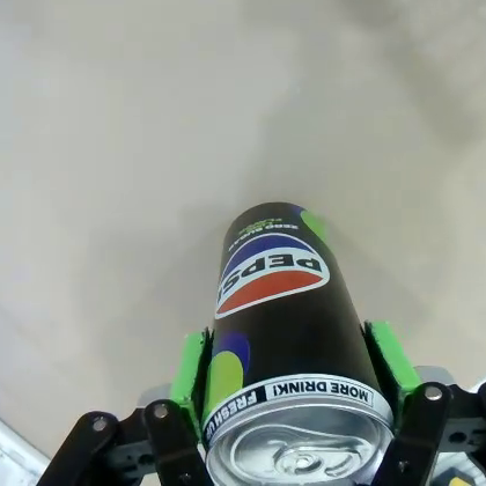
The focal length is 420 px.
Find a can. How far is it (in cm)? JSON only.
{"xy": [296, 411], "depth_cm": 9.4}
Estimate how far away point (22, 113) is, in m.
0.213
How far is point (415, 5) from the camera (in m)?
0.195
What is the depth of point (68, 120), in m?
0.216
